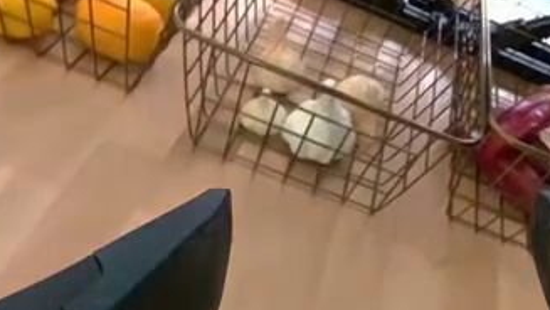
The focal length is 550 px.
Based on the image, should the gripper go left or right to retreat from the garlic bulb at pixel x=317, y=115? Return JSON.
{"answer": "right"}
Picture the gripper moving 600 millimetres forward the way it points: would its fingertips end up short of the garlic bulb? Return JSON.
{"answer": false}
